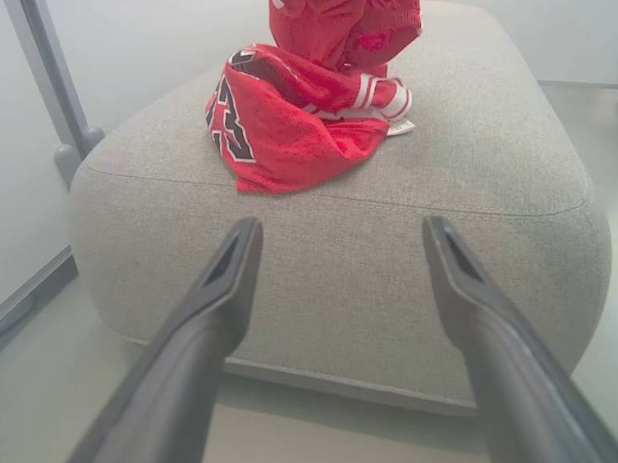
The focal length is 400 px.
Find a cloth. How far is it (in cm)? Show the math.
Location: (300, 117)
Edges: (292, 191), (315, 65)
Size in the image = sqrt((315 - 292)**2 + (191 - 65)**2) = 128 px
True size ~ 11.4 cm
Distance = focal length * true size / size in the image = 400 * 11.4 / 128 = 35.6 cm
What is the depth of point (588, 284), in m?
0.342
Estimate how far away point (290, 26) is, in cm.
34.4
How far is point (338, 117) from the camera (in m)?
0.386
